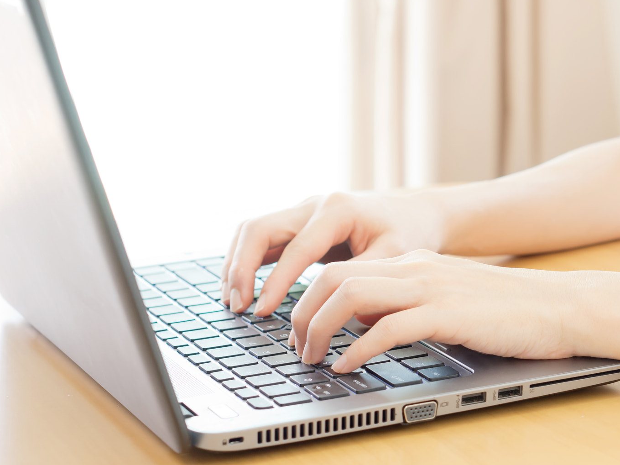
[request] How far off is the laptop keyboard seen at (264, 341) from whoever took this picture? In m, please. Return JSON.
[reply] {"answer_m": 0.863}
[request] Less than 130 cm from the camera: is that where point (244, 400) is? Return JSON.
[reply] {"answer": true}
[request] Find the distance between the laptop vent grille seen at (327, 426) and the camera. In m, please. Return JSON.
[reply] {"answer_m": 0.747}
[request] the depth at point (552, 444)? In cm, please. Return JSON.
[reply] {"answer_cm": 76.2}
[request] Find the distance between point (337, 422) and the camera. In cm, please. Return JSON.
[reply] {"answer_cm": 74.9}
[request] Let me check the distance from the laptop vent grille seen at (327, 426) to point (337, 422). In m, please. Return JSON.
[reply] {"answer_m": 0.006}
